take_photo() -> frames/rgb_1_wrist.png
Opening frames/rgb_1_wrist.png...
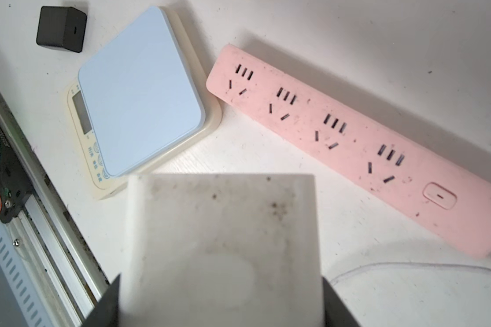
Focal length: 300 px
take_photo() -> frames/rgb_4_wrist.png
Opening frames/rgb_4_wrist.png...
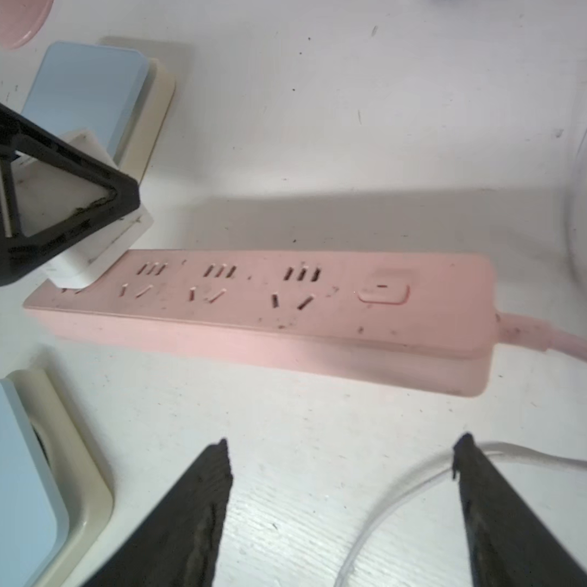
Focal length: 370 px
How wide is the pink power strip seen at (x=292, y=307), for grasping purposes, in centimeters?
4.6 centimeters
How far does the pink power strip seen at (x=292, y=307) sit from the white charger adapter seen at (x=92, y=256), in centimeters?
11.3 centimeters
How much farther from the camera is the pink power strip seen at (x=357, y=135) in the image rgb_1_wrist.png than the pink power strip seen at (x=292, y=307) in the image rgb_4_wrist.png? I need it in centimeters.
7.3 centimeters
